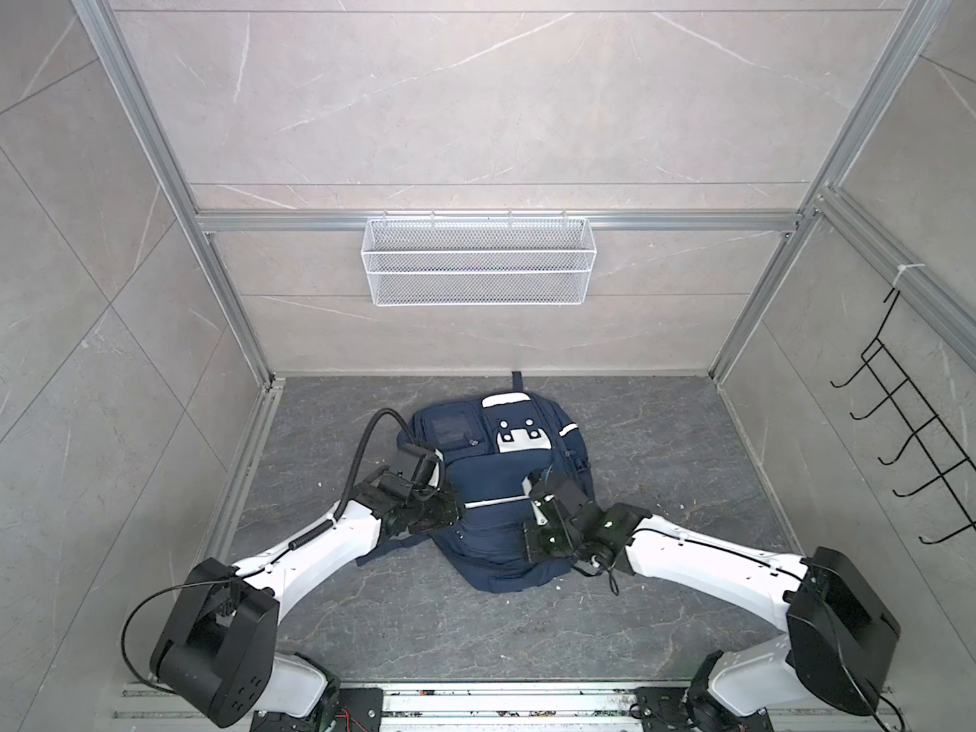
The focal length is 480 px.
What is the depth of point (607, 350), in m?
1.22
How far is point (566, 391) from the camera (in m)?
1.21
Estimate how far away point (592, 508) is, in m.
0.67
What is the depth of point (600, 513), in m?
0.67
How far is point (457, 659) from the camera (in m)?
0.81
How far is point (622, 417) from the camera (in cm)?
115.2
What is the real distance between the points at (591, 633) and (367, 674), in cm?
38.9
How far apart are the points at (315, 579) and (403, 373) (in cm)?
80.4
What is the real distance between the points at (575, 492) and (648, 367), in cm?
72.0
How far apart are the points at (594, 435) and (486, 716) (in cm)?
61.5
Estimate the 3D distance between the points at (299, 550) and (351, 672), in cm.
40.4
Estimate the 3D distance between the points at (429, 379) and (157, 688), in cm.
87.5
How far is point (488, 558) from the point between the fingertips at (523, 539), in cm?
7.1
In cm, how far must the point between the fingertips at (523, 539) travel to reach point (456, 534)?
12.2
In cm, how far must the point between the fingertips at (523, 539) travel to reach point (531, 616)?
13.8
